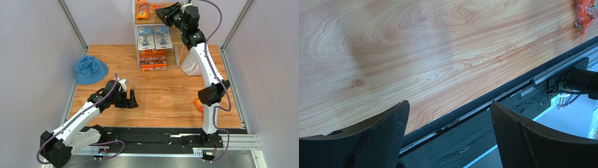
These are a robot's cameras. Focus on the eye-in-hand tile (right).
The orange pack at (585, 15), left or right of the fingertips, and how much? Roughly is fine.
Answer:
33 cm to the right
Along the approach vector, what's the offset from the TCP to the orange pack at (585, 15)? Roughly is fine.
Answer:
30 cm
